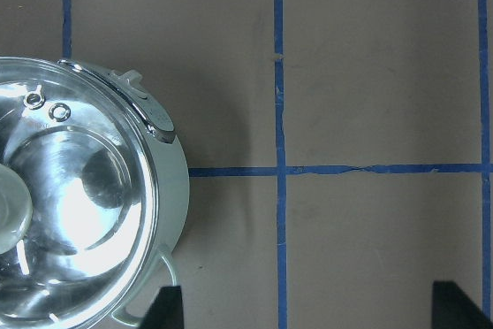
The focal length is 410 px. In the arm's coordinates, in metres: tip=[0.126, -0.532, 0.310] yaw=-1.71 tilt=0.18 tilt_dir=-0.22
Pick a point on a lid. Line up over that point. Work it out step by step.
Lid: at (87, 225)
Going straight down, the gripper lands at: (282, 212)
Gap right in the picture ≈ -0.193 m
Gap up in the picture ≈ -0.002 m
Picture right, in the arm's axes = (cos(yaw), sin(yaw)) = (cos(-1.71), sin(-1.71)) = (-0.139, -0.990)
Picture up, in the arm's axes = (-sin(yaw), cos(yaw)) = (0.990, -0.139)
Move = gap right × picture right + gap up × picture up = -0.193 × (-0.139, -0.990) + (-0.002) × (0.990, -0.139) = (0.025, 0.191) m
New position = tip + move = (0.126, -0.532) + (0.025, 0.191) = (0.151, -0.341) m
Distance to move = √(0.025² + 0.191²) = 0.193 m
Already lined up (within 0.02 m)? 0.193 ≥ 0.02, so no
